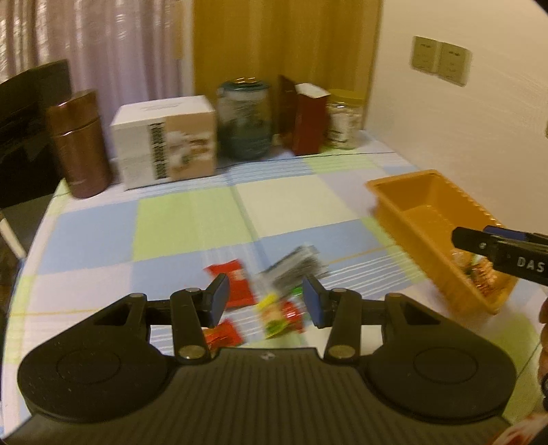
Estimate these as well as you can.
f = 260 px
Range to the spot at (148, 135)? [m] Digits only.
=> 0.385
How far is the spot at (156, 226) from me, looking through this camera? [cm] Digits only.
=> 36.5
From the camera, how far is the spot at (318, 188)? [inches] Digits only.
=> 18.4
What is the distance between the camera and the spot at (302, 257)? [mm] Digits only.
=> 304
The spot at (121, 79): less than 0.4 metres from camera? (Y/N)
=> N
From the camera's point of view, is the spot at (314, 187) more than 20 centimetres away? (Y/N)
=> Y
